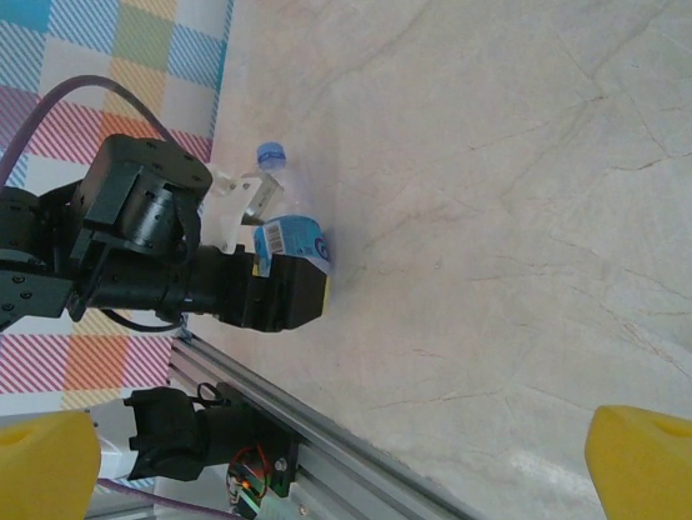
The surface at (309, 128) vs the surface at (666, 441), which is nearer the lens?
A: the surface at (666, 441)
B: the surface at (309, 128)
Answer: A
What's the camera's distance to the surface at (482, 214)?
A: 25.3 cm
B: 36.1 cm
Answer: B
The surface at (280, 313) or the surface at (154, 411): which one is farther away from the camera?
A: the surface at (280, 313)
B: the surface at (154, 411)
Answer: B
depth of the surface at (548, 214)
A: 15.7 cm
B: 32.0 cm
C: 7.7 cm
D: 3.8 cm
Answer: B
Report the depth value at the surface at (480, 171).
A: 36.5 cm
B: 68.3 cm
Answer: A
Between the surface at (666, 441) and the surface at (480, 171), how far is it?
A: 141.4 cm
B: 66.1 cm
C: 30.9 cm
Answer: C
